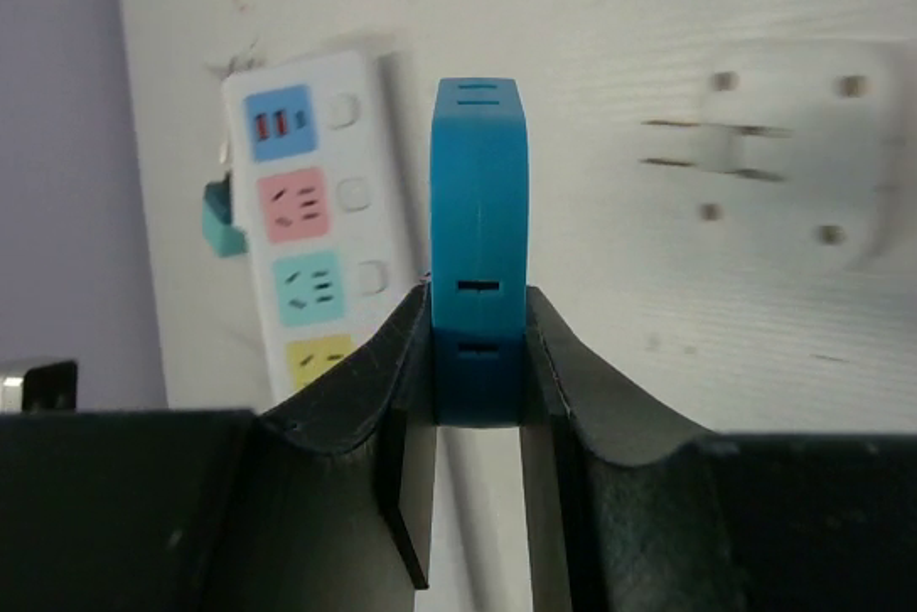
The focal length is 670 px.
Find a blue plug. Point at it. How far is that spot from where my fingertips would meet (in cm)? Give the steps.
Where the fingertips would meet: at (479, 303), depth ~ 14.9 cm
Blue plug: at (476, 196), depth ~ 11.1 cm
Forward = object depth - fingertip depth = 11.1 - 14.9 = -3.8 cm
Right of the fingertips ~ 0.0 cm
Down from the fingertips ~ -2.2 cm
Straight-line distance = sqrt(forward**2 + right**2 + down**2) = sqrt((-3.8)**2 + 0.0**2 + (-2.2)**2) = 4.4 cm
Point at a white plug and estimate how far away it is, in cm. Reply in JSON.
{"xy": [801, 154], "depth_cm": 18.3}
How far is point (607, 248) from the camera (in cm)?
25.6
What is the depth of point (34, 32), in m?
0.67
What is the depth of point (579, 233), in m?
0.27
